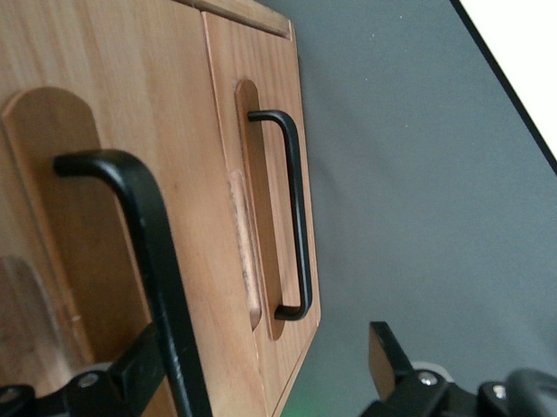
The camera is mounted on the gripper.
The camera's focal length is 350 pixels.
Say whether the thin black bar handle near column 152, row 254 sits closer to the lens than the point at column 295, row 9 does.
yes
